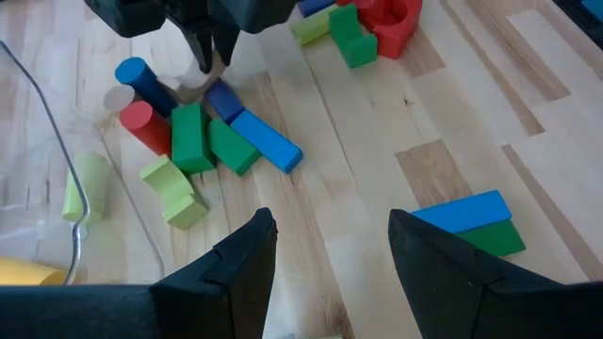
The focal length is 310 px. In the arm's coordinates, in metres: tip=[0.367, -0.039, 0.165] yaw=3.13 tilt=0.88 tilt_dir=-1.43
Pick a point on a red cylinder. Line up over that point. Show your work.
Red cylinder: pixel (143, 121)
Going straight down, the gripper lands at: (352, 291)
Gap right in the image ≈ -0.164 m
Gap up in the image ≈ 0.129 m
Image right, in the arm's axes = (cos(yaw), sin(yaw)) = (cos(3.13), sin(3.13)) = (-1.000, 0.012)
Image up, in the arm's axes = (-sin(yaw), cos(yaw)) = (-0.012, -1.000)
Move = gap right × image right + gap up × image up = -0.164 × (-1.000, 0.012) + 0.129 × (-0.012, -1.000) = (0.162, -0.131) m
New position = tip + move = (0.367, -0.039) + (0.162, -0.131) = (0.529, -0.170) m
Length of the move = √(0.162² + (-0.131)²) = 0.208 m
Lined up to begin with (within 0.02 m)? 0.208 ≥ 0.02, so no
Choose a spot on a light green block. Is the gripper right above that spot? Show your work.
Light green block: pixel (308, 28)
Going straight down, the gripper lands at: (352, 291)
Gap right in the image ≈ -0.026 m
Gap up in the image ≈ 0.272 m
Image right, in the arm's axes = (cos(yaw), sin(yaw)) = (cos(3.13), sin(3.13)) = (-1.000, 0.012)
Image up, in the arm's axes = (-sin(yaw), cos(yaw)) = (-0.012, -1.000)
Move = gap right × image right + gap up × image up = -0.026 × (-1.000, 0.012) + 0.272 × (-0.012, -1.000) = (0.023, -0.272) m
New position = tip + move = (0.367, -0.039) + (0.023, -0.272) = (0.390, -0.311) m
Length of the move = √(0.023² + (-0.272)²) = 0.273 m
Lined up (within 0.02 m)? 0.273 ≥ 0.02, so no
